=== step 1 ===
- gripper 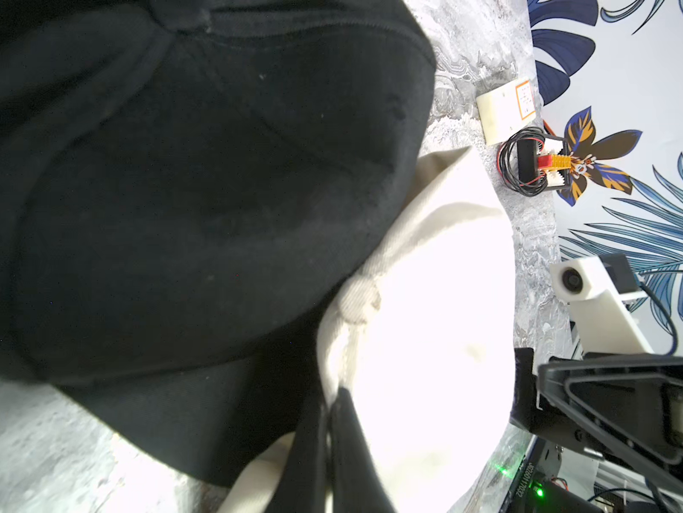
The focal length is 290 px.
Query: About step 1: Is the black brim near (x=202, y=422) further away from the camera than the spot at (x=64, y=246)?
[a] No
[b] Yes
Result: [b] Yes
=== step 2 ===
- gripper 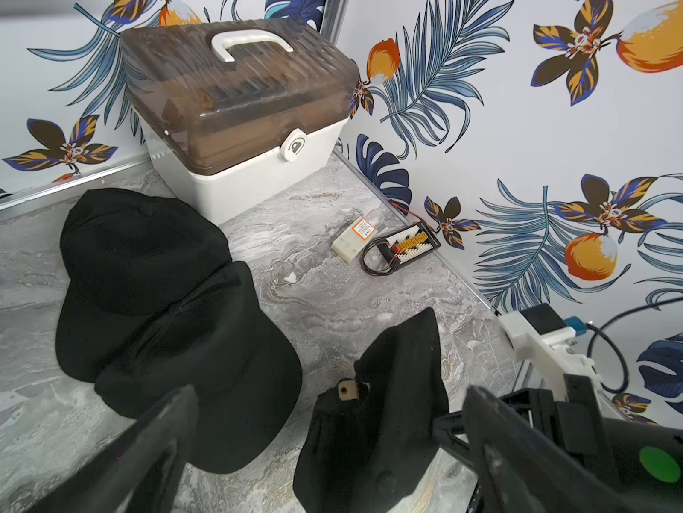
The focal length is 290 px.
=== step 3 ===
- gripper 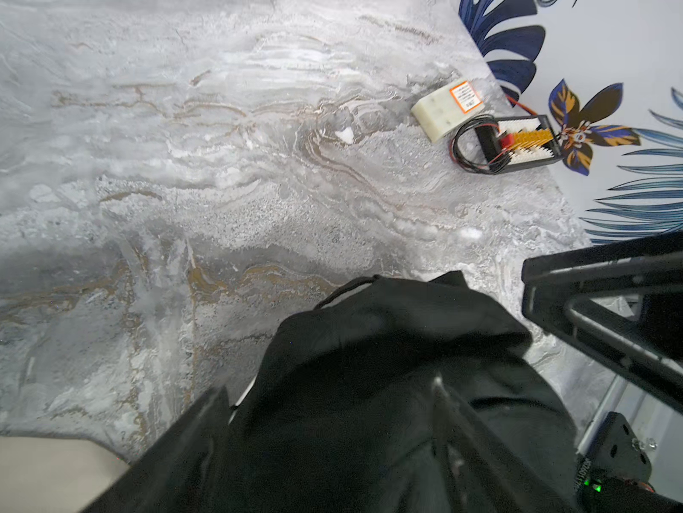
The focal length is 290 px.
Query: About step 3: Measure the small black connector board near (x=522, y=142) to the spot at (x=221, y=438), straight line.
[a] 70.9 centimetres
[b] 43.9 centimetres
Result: [b] 43.9 centimetres
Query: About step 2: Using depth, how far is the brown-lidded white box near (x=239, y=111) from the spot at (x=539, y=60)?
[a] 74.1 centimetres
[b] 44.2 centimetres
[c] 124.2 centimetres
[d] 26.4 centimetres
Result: [b] 44.2 centimetres
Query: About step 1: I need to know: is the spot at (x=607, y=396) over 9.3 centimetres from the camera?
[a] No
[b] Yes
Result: [b] Yes
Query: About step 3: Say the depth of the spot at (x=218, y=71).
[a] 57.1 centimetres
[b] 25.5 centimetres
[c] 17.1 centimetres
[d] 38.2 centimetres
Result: [b] 25.5 centimetres
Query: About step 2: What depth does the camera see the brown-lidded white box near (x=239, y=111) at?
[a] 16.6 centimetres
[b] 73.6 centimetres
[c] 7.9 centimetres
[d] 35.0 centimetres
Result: [d] 35.0 centimetres
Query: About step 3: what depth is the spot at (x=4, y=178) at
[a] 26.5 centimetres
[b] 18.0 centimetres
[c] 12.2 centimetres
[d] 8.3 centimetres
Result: [b] 18.0 centimetres
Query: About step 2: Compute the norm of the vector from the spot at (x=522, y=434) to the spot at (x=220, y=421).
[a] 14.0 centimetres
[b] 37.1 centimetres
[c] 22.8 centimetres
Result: [b] 37.1 centimetres
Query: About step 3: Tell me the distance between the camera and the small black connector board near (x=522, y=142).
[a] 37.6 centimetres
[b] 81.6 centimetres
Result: [a] 37.6 centimetres
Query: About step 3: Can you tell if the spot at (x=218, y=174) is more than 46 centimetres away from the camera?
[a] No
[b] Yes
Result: [a] No
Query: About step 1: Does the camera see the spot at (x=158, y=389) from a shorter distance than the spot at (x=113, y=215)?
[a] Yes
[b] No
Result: [b] No
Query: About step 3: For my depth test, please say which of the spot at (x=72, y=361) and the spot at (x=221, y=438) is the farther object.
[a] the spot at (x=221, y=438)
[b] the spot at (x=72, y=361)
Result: [b] the spot at (x=72, y=361)
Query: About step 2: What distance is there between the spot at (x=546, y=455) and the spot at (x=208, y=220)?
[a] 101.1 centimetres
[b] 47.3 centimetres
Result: [b] 47.3 centimetres
